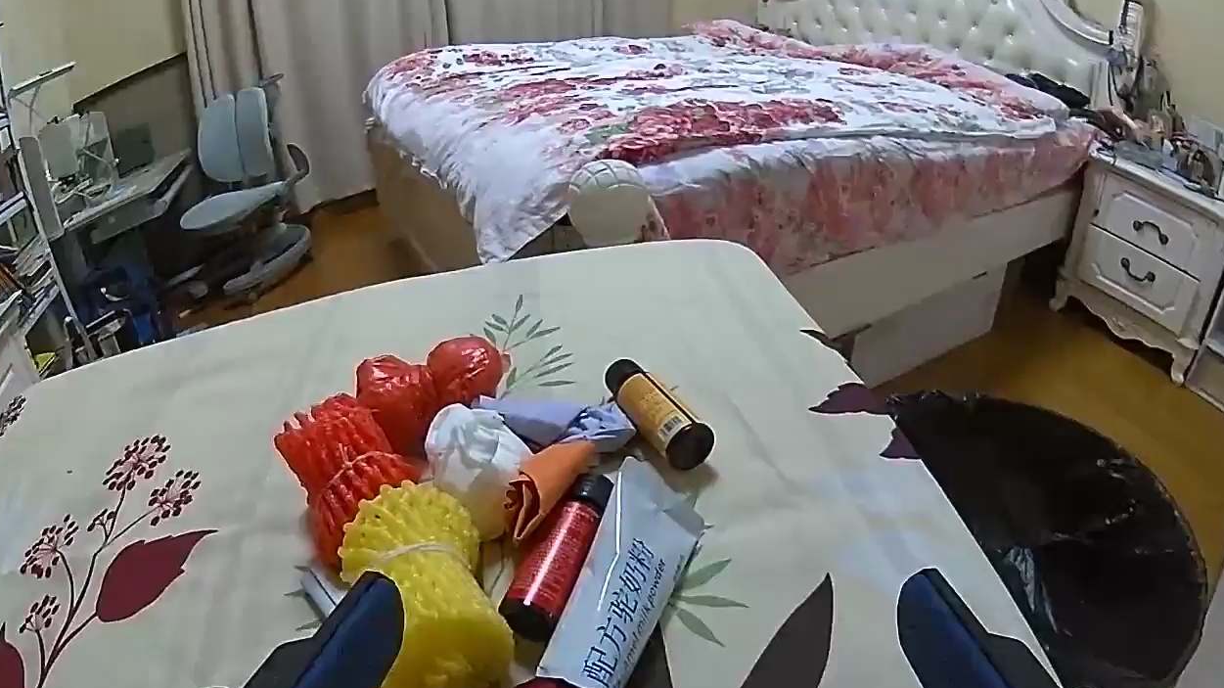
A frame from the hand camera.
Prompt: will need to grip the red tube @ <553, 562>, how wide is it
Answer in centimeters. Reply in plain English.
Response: Edge to edge, the red tube @ <553, 562> spans 2.2 centimeters.

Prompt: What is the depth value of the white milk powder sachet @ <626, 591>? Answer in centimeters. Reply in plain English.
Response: Looking through the camera, the white milk powder sachet @ <626, 591> is about 19.0 centimeters away.

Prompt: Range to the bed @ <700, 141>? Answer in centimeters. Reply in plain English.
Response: Measured from the camera, the bed @ <700, 141> is 75.0 centimeters away.

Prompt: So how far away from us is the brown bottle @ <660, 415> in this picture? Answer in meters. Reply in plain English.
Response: The estimated depth of the brown bottle @ <660, 415> from the camera is 0.265 meters.

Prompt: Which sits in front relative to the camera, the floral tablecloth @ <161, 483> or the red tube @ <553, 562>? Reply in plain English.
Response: Of the floral tablecloth @ <161, 483> and the red tube @ <553, 562>, the shallower in depth is the red tube.

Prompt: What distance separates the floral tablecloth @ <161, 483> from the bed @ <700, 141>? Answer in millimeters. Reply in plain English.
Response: From the floral tablecloth @ <161, 483> to the bed @ <700, 141> it is 721 millimeters.

